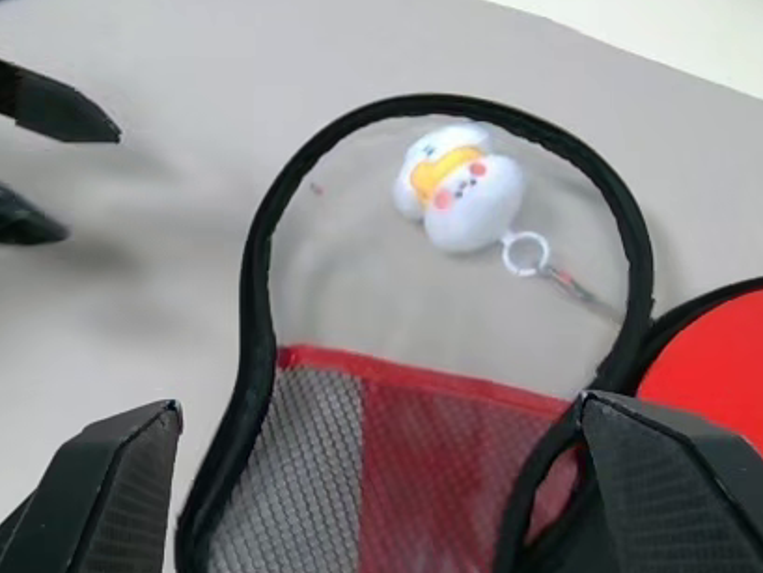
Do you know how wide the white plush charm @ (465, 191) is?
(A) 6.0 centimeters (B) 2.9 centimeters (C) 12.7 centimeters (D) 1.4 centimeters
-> (A) 6.0 centimeters
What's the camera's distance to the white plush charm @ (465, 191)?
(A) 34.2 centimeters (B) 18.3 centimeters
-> (A) 34.2 centimeters
